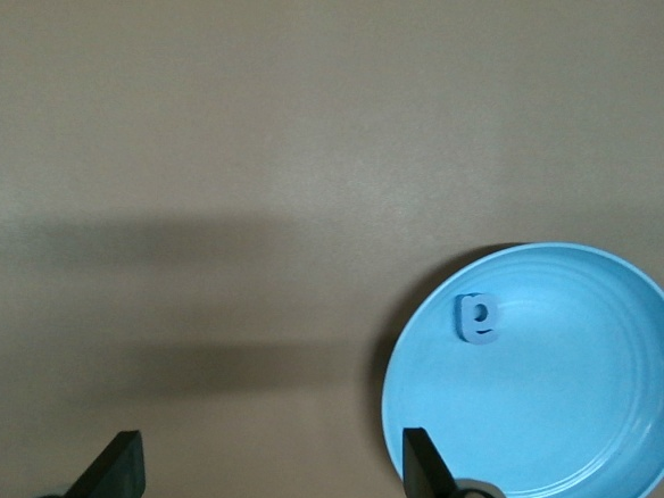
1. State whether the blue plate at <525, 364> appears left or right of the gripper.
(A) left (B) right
B
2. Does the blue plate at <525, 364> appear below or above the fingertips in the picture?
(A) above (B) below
A
